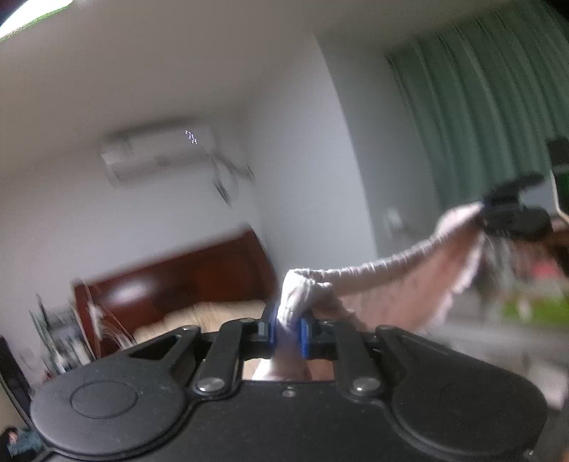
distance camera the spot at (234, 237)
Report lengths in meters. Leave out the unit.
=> 2.05
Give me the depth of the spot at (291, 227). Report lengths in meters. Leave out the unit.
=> 1.80
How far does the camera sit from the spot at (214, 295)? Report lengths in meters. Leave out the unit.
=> 1.87
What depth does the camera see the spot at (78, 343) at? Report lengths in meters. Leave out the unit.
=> 1.25
